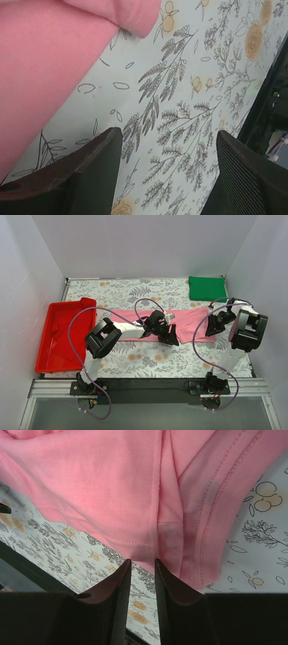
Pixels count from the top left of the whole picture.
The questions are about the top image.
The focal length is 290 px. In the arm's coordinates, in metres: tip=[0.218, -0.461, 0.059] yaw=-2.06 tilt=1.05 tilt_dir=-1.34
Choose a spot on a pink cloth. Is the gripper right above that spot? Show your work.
Pink cloth: pixel (14, 32)
Where the gripper would land: (113, 119)
Offset right in the picture ≈ -0.053 m
Offset up in the picture ≈ 0.052 m
Picture right, in the arm's axes = (cos(yaw), sin(yaw)) = (cos(-2.06), sin(-2.06)) = (-0.470, -0.883)
Picture up, in the arm's axes = (-sin(yaw), cos(yaw)) = (0.883, -0.470)
Move = offset right * picture right + offset up * picture up = -0.053 * (-0.470, -0.883) + 0.052 * (0.883, -0.470) = (0.071, 0.022) m
Goal = tip + move = (0.218, -0.461) + (0.071, 0.022) = (0.289, -0.439) m
Length of the move = sqrt(0.071^2 + 0.022^2) = 0.074 m
Lined up (within 0.02 m)? 0.074 >= 0.02, so no
